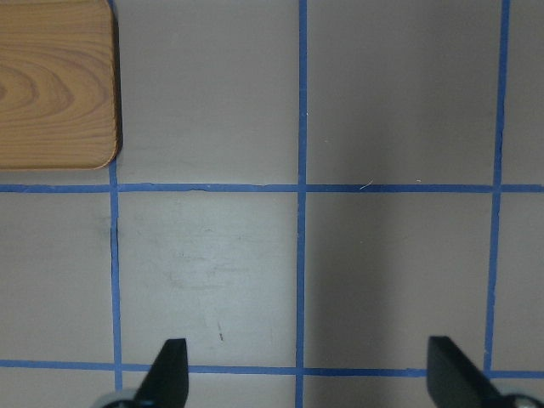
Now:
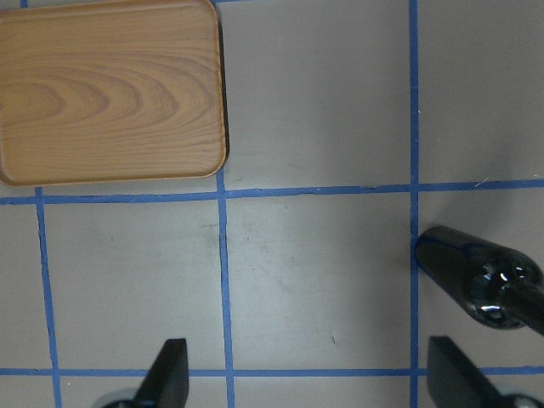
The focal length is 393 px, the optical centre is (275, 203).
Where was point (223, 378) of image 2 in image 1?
[112, 372]
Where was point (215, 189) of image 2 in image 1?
[108, 183]
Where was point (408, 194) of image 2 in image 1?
[295, 194]
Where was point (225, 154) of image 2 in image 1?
[116, 147]
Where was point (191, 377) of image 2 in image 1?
[82, 370]
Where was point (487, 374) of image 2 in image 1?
[371, 375]
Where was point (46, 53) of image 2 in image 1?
out of view
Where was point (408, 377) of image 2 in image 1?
[293, 376]
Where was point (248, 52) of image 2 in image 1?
[143, 48]
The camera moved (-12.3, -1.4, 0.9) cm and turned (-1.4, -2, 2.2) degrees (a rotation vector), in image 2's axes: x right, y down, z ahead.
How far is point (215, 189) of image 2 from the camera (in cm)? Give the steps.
In image 1: (108, 183)
Lens distortion: small
With the camera's turn undone = (108, 183) rotated by (1.4, 2, -2.2) degrees = (123, 180)
Shift in x = 123 − 215 = -92 px
Pixels from centre = 123 − 275 = -152 px
Depth = (focal length × move right − pixels from centre × move ahead) / shift = (393 × (-12.3) − (-152) × 0.9) / (-92) = (-4833.9 − (-136.8)) / (-92) = -4697.1 / (-92) = 51.1 cm
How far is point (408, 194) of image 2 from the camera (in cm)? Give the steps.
In image 1: (295, 194)
Lens distortion: small
With the camera's turn undone = (295, 194) rotated by (1.4, 2, -2.2) degrees = (308, 183)
Shift in x = 308 − 408 = -100 px
Pixels from centre = 308 − 275 = 33 px
Depth = (focal length × move right − pixels from centre × move ahead) / shift = (393 × (-12.3) − 33 × 0.9) / (-100) = (-4833.9 − 29.7) / (-100) = -4863.6 / (-100) = 48.6 cm
